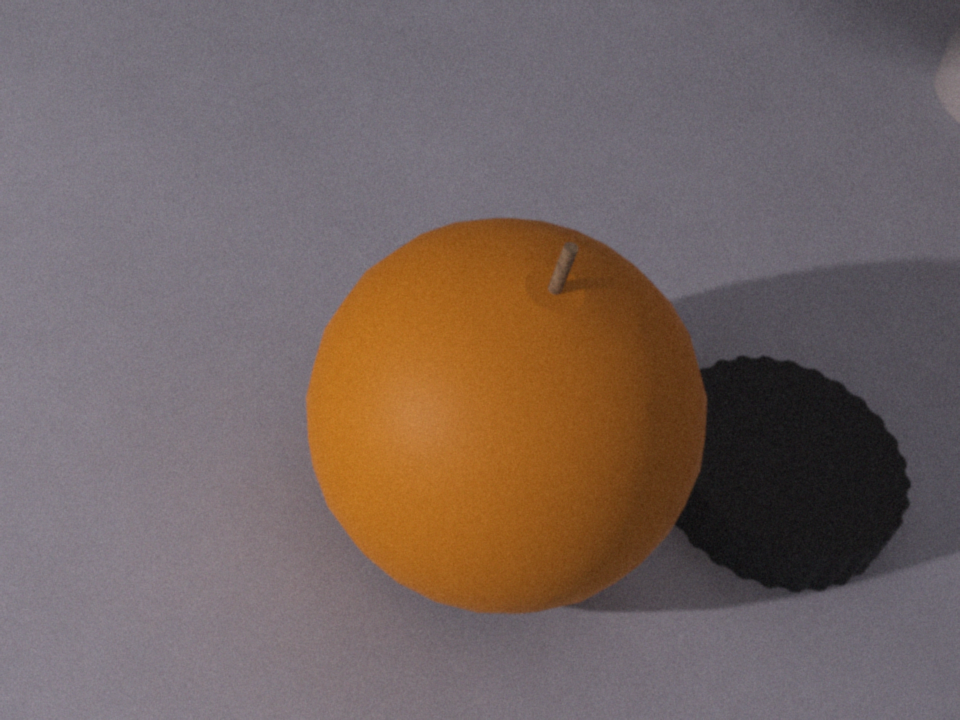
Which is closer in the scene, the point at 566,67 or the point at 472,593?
the point at 472,593

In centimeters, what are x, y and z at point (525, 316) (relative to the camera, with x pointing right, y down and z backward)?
(0.8, -0.7, -25.3)

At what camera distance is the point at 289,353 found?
325 mm

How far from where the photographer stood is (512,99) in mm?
401

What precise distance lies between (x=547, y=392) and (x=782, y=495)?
87 millimetres

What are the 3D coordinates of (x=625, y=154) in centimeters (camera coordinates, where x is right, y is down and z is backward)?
(3.8, -5.4, -39.7)

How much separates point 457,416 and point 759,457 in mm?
96

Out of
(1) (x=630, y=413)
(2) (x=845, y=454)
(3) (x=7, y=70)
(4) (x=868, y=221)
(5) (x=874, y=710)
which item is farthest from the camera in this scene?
(4) (x=868, y=221)

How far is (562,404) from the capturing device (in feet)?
0.812

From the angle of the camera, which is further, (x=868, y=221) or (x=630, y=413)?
(x=868, y=221)

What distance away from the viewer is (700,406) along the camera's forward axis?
270mm

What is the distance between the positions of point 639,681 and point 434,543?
0.201ft

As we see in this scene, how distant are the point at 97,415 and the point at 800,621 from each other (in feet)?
0.486

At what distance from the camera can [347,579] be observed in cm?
29.1

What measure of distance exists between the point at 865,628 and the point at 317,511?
0.115 meters

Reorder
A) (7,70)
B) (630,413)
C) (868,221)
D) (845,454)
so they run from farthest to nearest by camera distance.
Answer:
(868,221), (7,70), (845,454), (630,413)

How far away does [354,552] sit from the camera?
29.5 cm

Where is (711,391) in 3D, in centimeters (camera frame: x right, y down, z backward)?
(5.0, 0.7, -32.9)

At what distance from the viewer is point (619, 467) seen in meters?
0.251

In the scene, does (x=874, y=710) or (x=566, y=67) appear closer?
(x=874, y=710)

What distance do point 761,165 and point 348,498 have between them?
0.626 feet

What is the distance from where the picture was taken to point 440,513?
9.88 inches

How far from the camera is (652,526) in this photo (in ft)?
0.863
